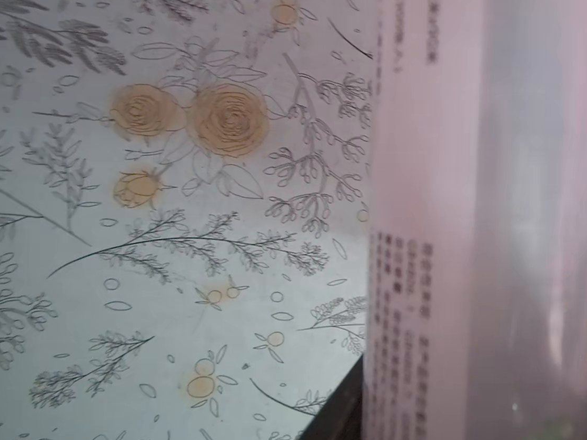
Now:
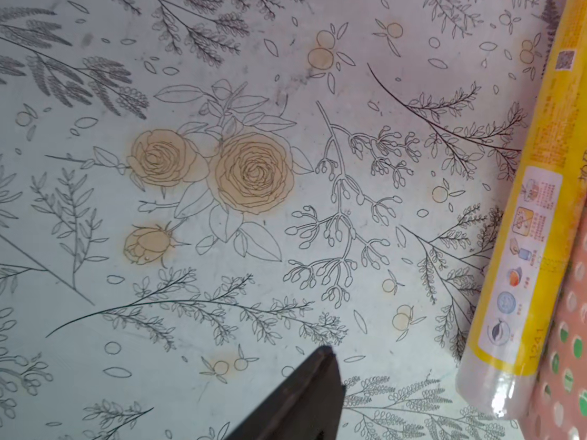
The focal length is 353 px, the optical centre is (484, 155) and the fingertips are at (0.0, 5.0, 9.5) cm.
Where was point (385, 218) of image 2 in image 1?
[355, 155]
